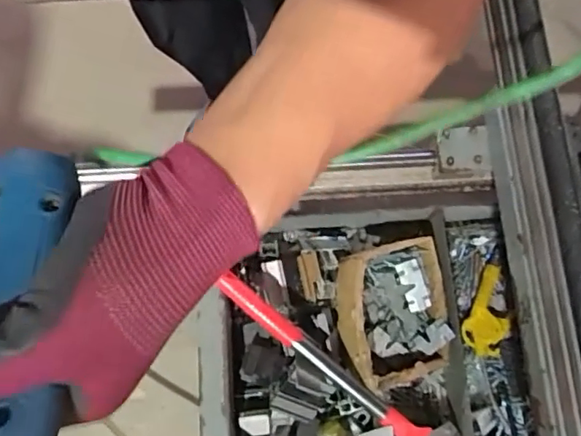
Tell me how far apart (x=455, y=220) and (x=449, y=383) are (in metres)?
0.24

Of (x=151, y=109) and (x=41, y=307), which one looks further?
(x=151, y=109)

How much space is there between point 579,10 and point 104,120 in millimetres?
1045

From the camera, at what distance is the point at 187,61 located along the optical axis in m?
0.97

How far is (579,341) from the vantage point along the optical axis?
0.44 metres

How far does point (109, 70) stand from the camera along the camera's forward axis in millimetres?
1369

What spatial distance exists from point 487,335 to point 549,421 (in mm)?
292

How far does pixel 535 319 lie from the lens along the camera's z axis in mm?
509

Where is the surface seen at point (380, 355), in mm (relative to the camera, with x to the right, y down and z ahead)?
(121, 184, 735)

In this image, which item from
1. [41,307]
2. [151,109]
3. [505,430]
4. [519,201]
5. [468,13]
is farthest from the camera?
[151,109]

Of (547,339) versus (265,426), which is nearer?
(547,339)

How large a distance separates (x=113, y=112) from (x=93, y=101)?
0.170ft

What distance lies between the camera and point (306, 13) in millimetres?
285

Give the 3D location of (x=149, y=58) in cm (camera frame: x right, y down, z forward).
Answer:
(-36.2, -41.1, 141.0)

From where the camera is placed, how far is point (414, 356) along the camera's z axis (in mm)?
737

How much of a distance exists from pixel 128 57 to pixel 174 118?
0.19 meters

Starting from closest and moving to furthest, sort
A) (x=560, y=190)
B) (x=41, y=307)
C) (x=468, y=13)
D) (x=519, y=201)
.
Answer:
(x=41, y=307) → (x=468, y=13) → (x=560, y=190) → (x=519, y=201)

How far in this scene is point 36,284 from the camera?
0.712ft

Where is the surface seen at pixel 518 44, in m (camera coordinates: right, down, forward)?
(0.214, -0.163, 0.508)

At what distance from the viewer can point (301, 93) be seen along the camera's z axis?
0.26m

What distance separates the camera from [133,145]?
4.422 ft

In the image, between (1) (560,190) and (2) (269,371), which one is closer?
(1) (560,190)

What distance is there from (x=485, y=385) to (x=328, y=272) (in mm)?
276
